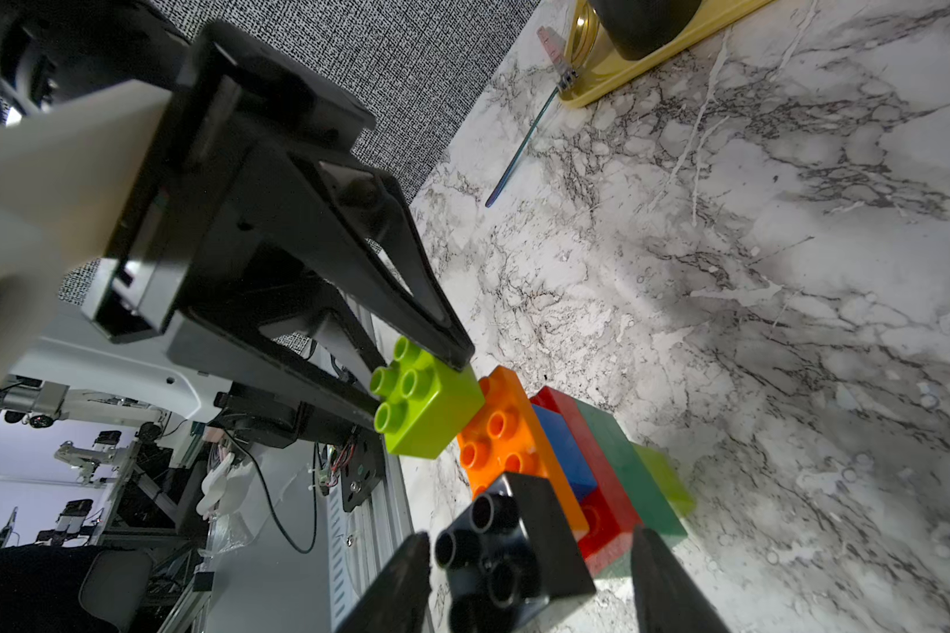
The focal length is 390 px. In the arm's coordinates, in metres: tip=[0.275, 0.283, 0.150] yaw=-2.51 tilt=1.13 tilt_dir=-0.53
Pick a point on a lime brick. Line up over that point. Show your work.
Lime brick: at (427, 409)
Going straight down, the gripper lands at: (529, 558)
Offset right in the picture ≈ -0.034 m
Offset up in the picture ≈ 0.040 m
Picture right, in the arm's axes = (cos(yaw), sin(yaw)) = (cos(-2.51), sin(-2.51)) = (-0.807, -0.590)
Picture up, in the arm's axes = (-sin(yaw), cos(yaw)) = (0.590, -0.807)
Move = offset right · picture right + offset up · picture up = -0.034 · (-0.807, -0.590) + 0.040 · (0.590, -0.807) = (0.051, -0.012) m
New position = tip + move = (0.275, 0.283) + (0.051, -0.012) = (0.326, 0.271) m
Distance to move = √(0.051² + (-0.012)²) = 0.052 m
Lined up before the move (within 0.02 m)? 0.052 ≥ 0.02, so no
